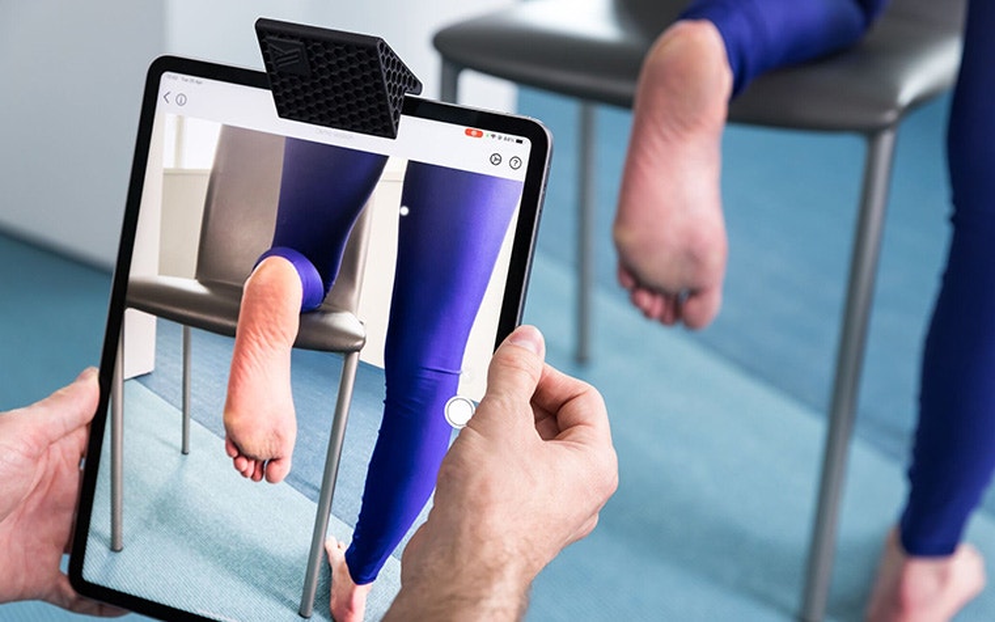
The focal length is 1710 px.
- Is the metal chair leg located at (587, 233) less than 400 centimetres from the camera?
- Yes
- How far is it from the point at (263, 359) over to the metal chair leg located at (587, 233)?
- 106.6 centimetres
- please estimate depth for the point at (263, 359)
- 112.5 centimetres
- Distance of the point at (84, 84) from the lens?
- 218.7 centimetres
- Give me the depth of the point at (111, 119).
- 218.3 centimetres
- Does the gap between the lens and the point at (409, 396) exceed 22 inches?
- Yes
